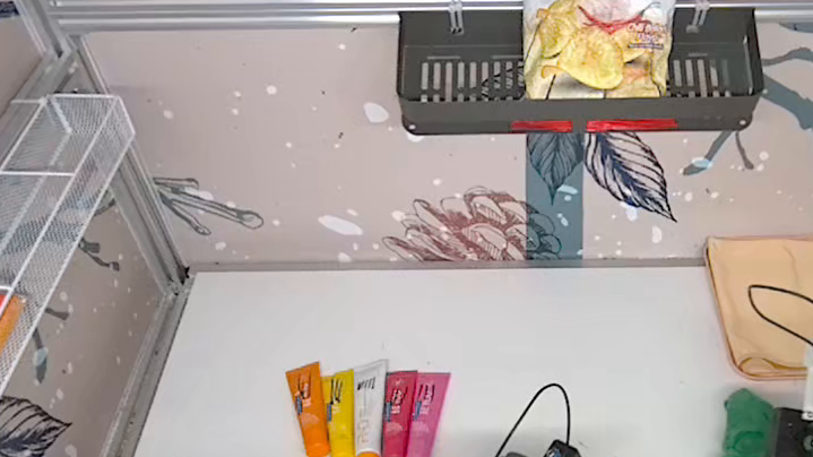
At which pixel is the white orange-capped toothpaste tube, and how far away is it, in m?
(371, 378), 1.087 m
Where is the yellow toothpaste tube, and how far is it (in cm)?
(339, 388), 108.1 cm
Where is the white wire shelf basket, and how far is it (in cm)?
(36, 204), 87.2 cm
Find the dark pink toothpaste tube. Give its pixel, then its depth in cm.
(399, 397), 106.8 cm
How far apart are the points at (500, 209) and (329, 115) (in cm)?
27.9
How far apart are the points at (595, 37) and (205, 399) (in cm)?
67.6
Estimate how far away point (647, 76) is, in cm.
89.6
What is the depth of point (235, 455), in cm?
102.1
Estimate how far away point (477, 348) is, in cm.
113.0
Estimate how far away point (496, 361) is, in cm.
111.7
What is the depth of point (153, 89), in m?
1.06
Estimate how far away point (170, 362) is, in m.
1.13
